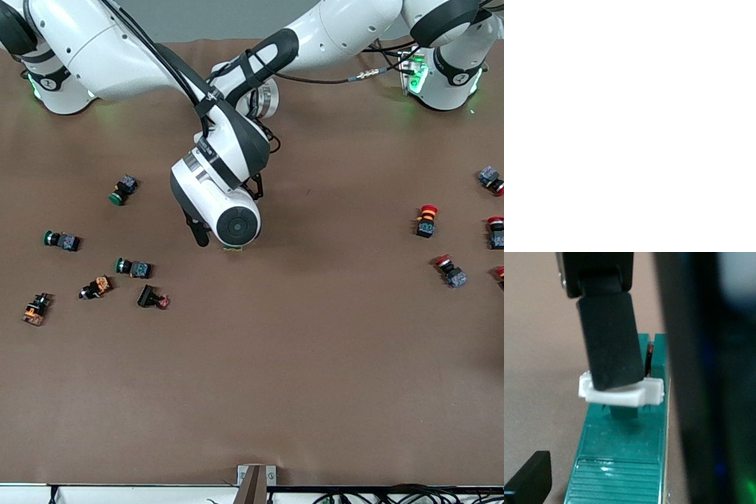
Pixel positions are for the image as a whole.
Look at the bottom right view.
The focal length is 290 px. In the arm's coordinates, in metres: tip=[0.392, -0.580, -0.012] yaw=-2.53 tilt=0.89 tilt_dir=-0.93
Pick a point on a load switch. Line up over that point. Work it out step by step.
Load switch: at (619, 469)
Going straight down, the gripper lands at: (632, 469)
Offset right in the image ~ -0.002 m
Offset up in the image ~ -0.017 m
Image right, in the arm's axes = (cos(yaw), sin(yaw)) = (cos(-2.53), sin(-2.53)) = (-0.819, -0.574)
Image up, in the arm's axes = (-sin(yaw), cos(yaw)) = (0.574, -0.819)
Move = offset right * image right + offset up * image up = -0.002 * (-0.819, -0.574) + (-0.017) * (0.574, -0.819) = (-0.008, 0.015) m
Goal = tip + move = (0.392, -0.580) + (-0.008, 0.015) = (0.384, -0.565) m
Length of the move = sqrt((-0.008)**2 + 0.015**2) = 0.017 m
Lined up before the move (within 0.02 m)? 0.017 < 0.02, so yes
